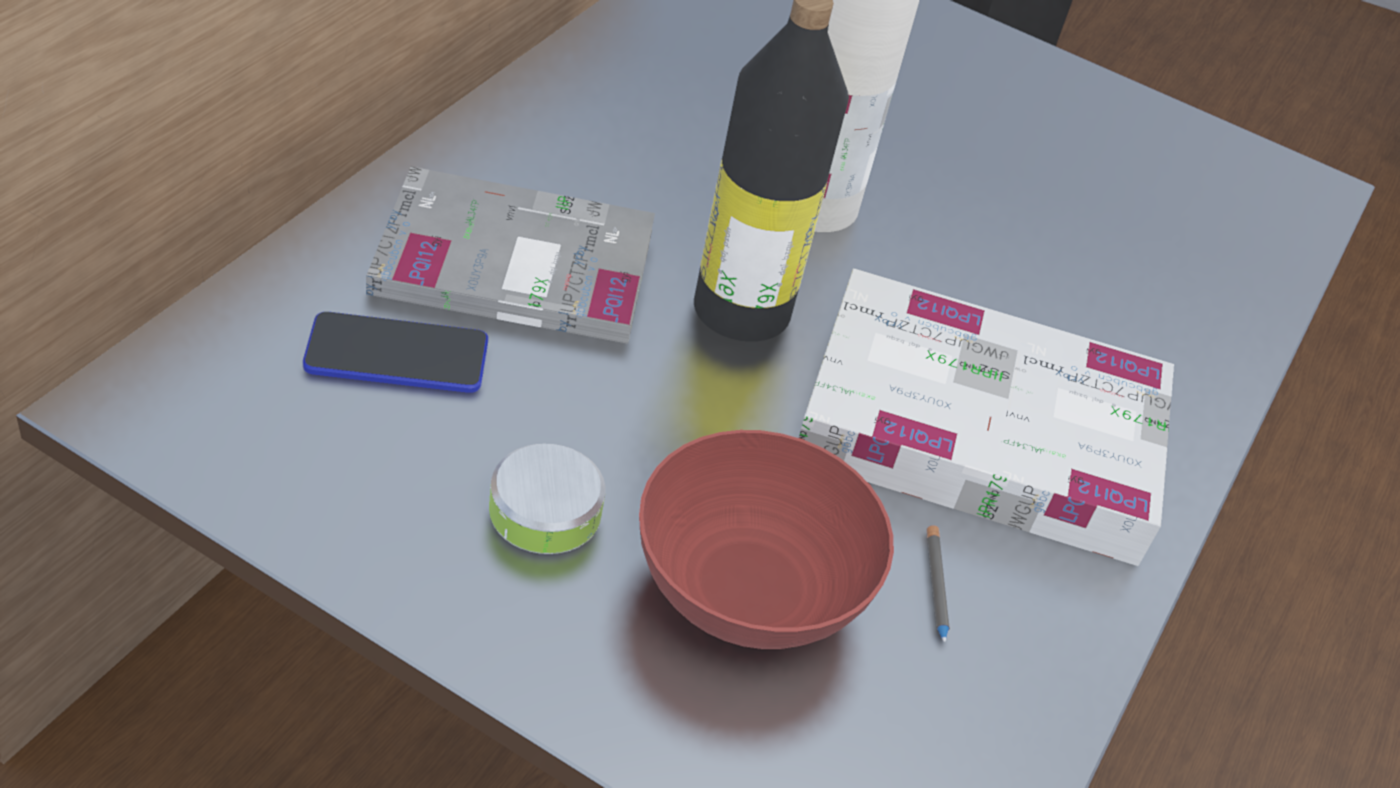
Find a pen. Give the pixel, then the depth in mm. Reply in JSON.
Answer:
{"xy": [938, 581], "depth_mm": 1178}

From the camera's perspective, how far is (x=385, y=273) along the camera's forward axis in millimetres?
1305

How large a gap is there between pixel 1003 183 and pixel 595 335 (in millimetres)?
491

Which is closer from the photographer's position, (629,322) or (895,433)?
(895,433)

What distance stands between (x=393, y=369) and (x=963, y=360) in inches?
18.36

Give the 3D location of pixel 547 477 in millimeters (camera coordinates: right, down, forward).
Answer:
(-113, 62, 1157)

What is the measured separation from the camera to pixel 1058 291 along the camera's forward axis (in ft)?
4.782

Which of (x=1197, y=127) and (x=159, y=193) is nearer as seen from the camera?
(x=159, y=193)

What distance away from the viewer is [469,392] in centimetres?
125.1

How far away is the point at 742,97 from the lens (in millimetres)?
1197

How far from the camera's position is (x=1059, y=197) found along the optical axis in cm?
156.2

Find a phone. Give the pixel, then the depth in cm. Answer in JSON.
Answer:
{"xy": [396, 352], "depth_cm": 126.1}

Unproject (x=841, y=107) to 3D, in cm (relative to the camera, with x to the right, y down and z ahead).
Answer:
(10.9, -22.0, 119.8)

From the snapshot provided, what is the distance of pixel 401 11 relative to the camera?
1.630 metres

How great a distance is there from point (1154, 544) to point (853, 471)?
0.275 m

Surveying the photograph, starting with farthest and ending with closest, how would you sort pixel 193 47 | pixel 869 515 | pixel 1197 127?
pixel 1197 127 → pixel 193 47 → pixel 869 515

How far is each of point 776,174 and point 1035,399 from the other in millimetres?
283

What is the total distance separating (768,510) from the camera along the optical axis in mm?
1192

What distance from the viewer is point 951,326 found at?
132.1cm
